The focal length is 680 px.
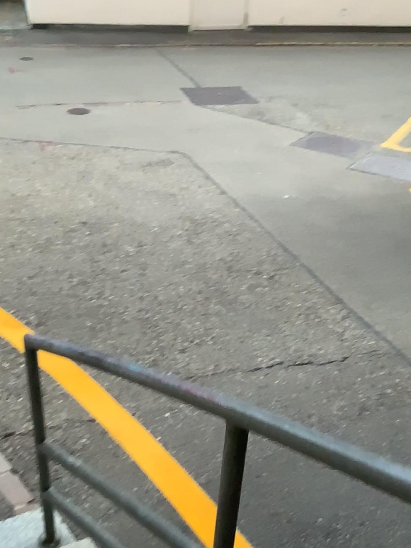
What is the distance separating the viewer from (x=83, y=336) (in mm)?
3981

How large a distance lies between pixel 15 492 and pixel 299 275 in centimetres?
252

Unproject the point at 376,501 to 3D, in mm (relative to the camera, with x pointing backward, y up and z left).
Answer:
(-2901, -969, -724)

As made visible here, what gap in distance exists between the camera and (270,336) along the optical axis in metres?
4.00

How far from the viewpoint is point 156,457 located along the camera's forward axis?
1.96 meters

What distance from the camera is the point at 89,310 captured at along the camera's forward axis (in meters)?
4.17

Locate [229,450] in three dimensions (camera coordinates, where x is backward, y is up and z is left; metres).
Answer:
(-1.26, -0.33, -0.04)

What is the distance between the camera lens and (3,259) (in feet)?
15.2

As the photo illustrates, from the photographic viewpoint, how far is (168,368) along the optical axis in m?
3.71

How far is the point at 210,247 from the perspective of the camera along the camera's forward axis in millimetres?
4945

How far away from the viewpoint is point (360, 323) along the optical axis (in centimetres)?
416

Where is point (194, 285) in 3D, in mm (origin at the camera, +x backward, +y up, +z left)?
(-4486, -76, 74)

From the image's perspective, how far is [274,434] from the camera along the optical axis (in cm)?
104
